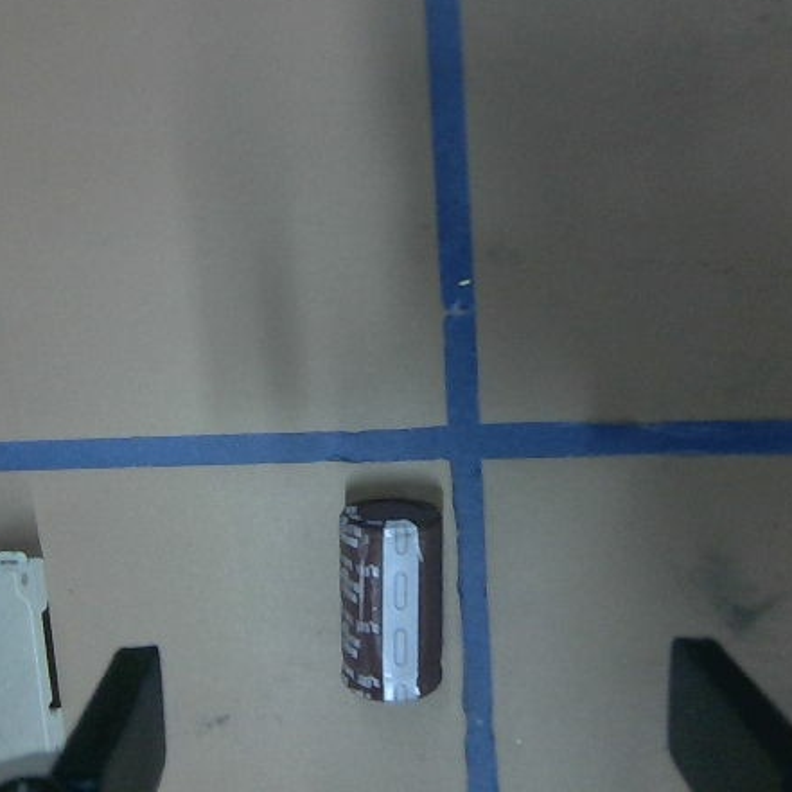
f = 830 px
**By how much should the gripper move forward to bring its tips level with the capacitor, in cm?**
About 8 centimetres.

